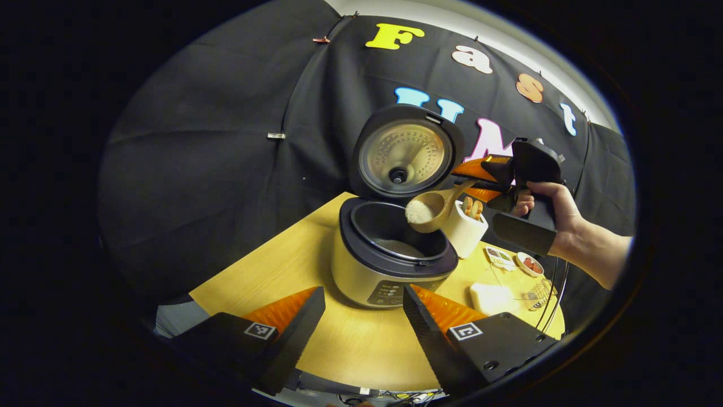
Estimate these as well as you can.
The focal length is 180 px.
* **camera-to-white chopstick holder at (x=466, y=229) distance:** 20.4 inches
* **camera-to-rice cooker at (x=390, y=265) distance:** 9.3 inches
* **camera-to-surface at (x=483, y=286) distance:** 15.2 inches
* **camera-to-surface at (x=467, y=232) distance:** 20.5 inches
